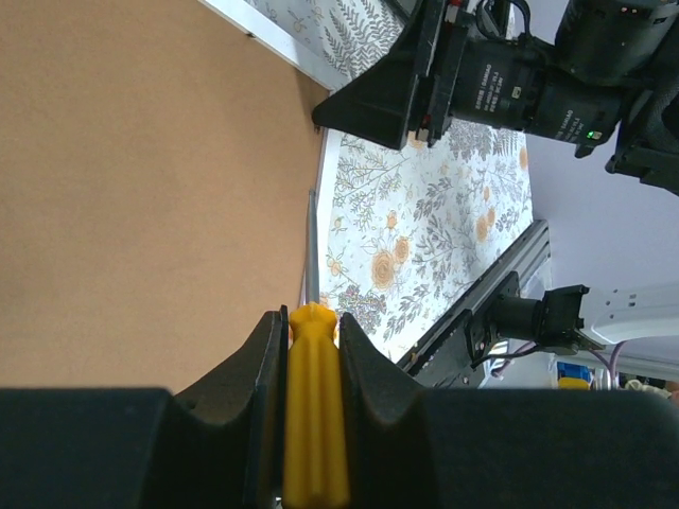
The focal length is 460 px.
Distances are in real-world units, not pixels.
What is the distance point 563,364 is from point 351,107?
2.999 ft

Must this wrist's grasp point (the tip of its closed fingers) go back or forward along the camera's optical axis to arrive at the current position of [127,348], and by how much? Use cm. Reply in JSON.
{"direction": "forward", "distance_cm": 12.1}

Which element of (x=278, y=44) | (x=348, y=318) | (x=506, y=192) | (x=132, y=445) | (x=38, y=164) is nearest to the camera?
(x=132, y=445)

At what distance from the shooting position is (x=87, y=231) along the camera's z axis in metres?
0.25

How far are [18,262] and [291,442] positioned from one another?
0.20 m

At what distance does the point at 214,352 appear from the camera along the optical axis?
1.048 feet

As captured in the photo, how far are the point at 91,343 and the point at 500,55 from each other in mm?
313

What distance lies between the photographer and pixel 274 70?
35.1 cm

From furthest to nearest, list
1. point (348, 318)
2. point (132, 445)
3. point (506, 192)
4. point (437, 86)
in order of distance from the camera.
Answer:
point (506, 192) > point (437, 86) > point (348, 318) > point (132, 445)

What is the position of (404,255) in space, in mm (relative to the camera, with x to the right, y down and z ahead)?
(72, 1, 516)

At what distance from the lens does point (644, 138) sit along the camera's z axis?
0.29 meters

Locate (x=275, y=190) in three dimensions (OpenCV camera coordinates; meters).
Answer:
(-0.051, -0.050, 0.357)

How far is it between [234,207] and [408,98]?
5.67 inches

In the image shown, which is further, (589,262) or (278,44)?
(589,262)

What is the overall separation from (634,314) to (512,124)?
346mm

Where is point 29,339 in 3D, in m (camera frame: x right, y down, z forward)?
(-0.162, 0.045, 0.229)

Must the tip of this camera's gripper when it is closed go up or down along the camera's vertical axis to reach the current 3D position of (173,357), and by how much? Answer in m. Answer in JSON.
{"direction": "down", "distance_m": 0.048}

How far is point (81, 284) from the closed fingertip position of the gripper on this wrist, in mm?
169

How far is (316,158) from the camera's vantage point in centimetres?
38.9

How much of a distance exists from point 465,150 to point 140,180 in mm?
469

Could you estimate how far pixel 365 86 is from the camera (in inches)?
13.03

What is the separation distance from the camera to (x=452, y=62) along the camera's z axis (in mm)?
303

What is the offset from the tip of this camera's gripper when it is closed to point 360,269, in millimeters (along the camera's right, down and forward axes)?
(28, -5, 304)

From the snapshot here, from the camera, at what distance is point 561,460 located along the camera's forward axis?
0.03 meters

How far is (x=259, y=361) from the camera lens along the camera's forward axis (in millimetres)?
97

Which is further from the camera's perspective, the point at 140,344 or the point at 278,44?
the point at 278,44

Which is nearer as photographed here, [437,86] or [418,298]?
[437,86]
